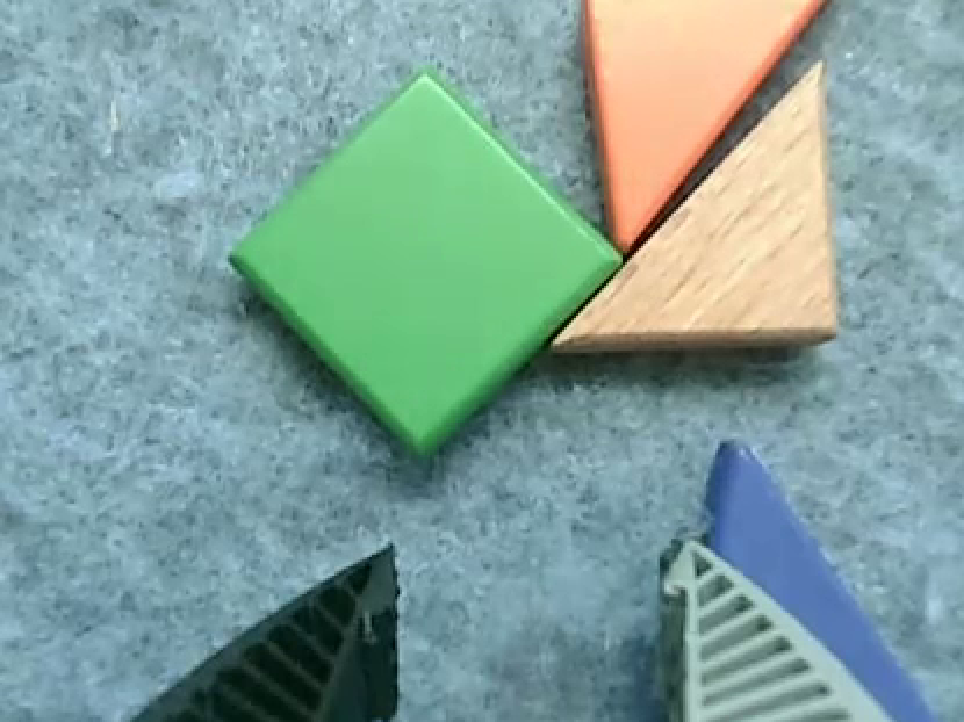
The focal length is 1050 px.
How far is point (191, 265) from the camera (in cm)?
13.8
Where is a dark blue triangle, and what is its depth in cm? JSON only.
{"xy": [758, 532], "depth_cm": 12.1}
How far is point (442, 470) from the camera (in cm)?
13.5
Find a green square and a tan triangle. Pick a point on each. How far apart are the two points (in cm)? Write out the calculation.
Green square: pixel (423, 258), depth ≈ 12.8 cm
Tan triangle: pixel (737, 270), depth ≈ 12.7 cm
Gap across the image ≈ 3.8 cm
Depth gap = 12.8 - 12.7 = 0.1 cm
Total distance = √(gap across the image² + depth gap²) = √(3.8² + 0.1²) = 3.8 cm
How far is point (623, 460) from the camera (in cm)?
13.4
